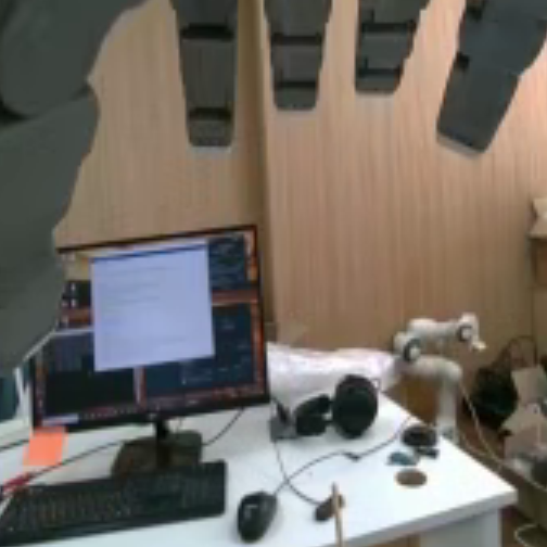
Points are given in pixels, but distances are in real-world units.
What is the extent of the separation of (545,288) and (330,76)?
174.4 cm

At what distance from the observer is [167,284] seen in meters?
1.019

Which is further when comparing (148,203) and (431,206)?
(431,206)

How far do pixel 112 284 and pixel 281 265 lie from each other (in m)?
1.571

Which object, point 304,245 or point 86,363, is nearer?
point 86,363

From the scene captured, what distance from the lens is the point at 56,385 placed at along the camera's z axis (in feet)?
3.227

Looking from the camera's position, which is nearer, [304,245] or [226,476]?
[226,476]

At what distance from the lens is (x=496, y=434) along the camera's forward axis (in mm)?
2702

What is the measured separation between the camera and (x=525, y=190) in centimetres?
299.2

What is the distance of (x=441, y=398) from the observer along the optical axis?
255.6 cm

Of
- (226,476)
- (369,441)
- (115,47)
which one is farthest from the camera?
(115,47)

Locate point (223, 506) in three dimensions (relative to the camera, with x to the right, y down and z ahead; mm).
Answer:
(-92, 318, 817)

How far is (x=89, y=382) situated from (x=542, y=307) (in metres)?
2.916

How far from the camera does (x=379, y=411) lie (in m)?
1.143

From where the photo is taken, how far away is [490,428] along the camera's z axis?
2.776 metres

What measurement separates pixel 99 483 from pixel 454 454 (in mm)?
729

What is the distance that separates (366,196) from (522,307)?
50.33 inches

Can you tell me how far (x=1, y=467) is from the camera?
1.071 metres

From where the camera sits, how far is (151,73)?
8.229ft

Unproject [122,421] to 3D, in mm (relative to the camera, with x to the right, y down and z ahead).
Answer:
(-336, 247, 991)

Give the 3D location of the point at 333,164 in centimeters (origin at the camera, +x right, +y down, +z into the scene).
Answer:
(35.3, -48.4, 261.6)

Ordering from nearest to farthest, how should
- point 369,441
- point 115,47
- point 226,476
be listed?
1. point 226,476
2. point 369,441
3. point 115,47

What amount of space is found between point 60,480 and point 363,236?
6.668 feet
